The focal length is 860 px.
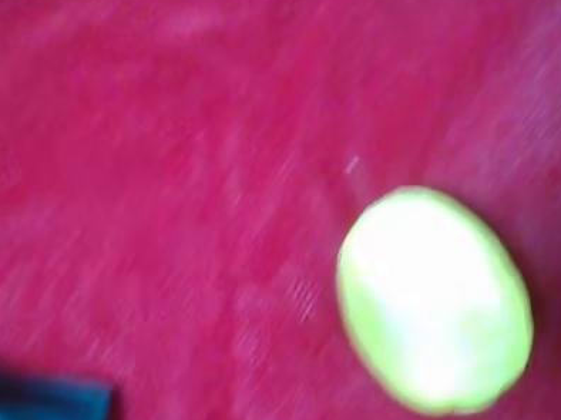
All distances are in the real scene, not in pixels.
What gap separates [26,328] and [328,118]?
143 millimetres

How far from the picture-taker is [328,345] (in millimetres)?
330

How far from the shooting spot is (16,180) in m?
0.34

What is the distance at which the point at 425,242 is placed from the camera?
1.058 ft

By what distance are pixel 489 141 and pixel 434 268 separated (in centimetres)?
6.5

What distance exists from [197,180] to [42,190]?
6.1 cm

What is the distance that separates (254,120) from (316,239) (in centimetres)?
5.5

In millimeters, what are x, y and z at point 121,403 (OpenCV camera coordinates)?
(-58, 71, 318)

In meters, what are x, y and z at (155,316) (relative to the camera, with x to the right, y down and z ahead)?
(-0.047, 0.040, 0.327)

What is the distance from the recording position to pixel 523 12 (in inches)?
14.41

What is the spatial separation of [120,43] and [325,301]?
135mm

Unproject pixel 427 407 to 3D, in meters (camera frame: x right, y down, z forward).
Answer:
(0.053, 0.072, 0.319)

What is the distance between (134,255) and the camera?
1.089ft

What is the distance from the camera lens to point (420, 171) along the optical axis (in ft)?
1.15

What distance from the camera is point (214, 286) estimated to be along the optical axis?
33.2cm

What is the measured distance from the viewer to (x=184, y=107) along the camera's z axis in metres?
0.35

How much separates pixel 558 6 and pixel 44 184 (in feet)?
0.73

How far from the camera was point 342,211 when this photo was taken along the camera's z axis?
1.126 ft
